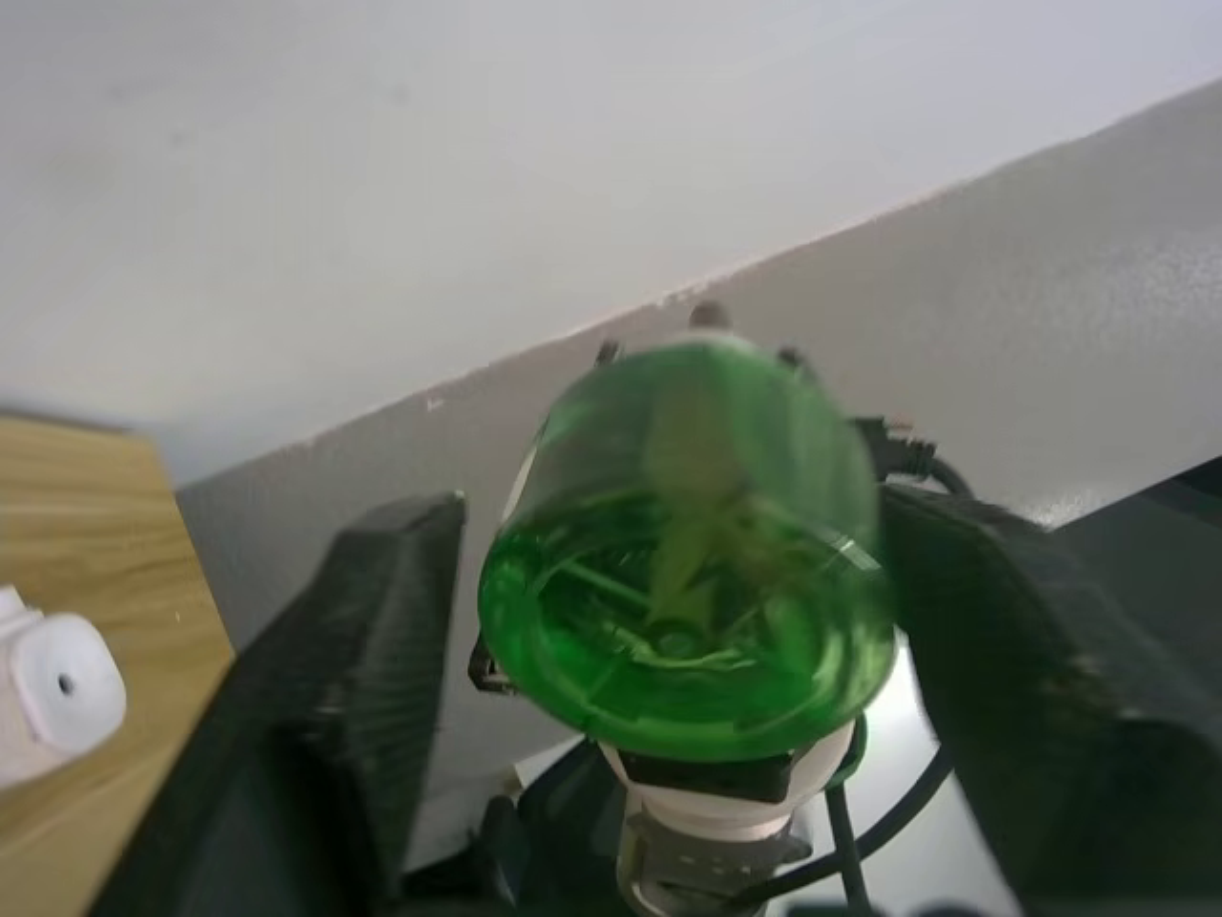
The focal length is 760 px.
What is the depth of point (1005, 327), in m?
0.730
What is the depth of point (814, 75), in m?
0.415
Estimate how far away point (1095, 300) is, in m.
0.733
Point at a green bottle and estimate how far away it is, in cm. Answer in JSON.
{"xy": [684, 597], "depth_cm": 8.0}
